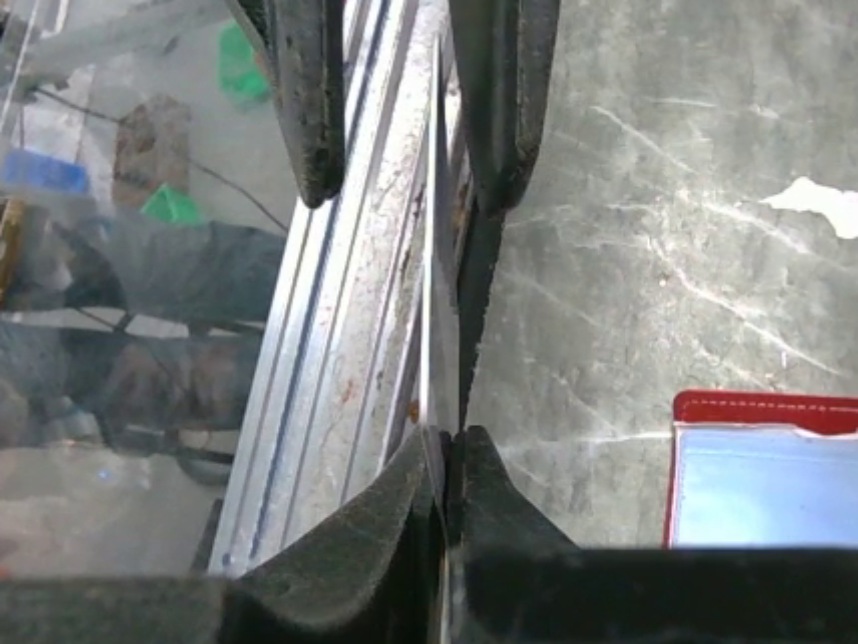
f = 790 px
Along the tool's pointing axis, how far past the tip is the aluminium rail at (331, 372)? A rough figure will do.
Around 13cm.
